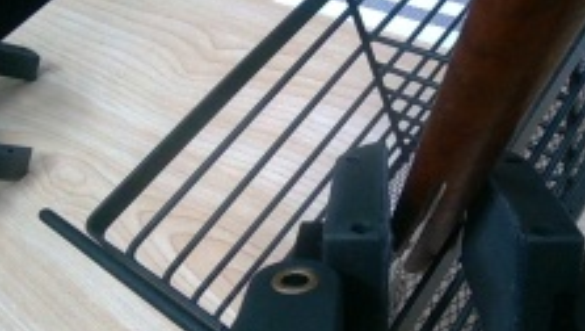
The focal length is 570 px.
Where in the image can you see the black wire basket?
[250,153]

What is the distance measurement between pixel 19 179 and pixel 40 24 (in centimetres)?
16.7

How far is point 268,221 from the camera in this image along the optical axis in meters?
0.29

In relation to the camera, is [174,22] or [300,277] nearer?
[300,277]

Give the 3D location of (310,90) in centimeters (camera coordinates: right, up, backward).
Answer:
(1.2, 4.4, -33.8)

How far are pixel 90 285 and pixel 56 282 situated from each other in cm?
2.2

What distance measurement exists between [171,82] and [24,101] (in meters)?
0.12

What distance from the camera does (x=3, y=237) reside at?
1.147ft

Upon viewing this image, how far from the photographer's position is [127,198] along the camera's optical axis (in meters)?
0.15

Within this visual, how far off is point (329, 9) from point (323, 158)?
0.12m

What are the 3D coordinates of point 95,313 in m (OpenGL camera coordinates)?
(-0.095, -0.073, -0.294)

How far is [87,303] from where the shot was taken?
0.30 m

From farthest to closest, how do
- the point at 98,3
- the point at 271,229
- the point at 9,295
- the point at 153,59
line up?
the point at 98,3, the point at 153,59, the point at 9,295, the point at 271,229

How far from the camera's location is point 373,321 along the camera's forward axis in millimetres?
79

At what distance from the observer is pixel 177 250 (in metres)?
0.30

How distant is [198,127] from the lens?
0.16m

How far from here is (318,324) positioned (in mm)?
64

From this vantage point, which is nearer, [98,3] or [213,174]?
[213,174]
